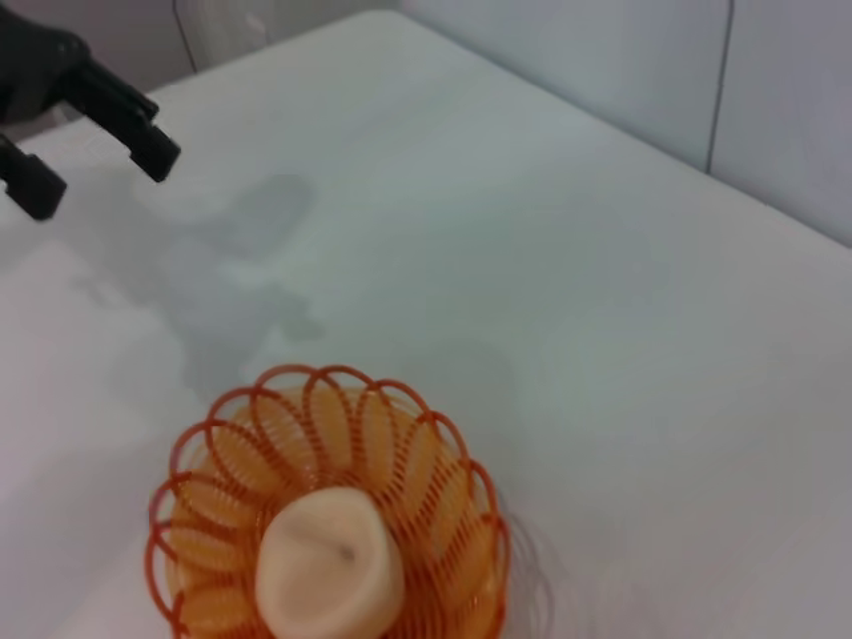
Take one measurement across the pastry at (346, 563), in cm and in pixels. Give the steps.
True span ≈ 5.7 cm
Edges: (257, 563), (402, 563)
Span in the image = 402 - 257 = 145 px
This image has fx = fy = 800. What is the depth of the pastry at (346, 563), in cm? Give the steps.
Distance from the camera = focal length · true span / span in the image = 800 · 5.7 / 145 = 31.4 cm
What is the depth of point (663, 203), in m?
0.54
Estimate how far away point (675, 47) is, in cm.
52.9
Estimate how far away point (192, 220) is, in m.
0.58
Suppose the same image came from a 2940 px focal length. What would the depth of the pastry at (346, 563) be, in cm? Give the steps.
Distance from the camera = focal length · true span / span in the image = 2940 · 5.7 / 145 = 115.6 cm
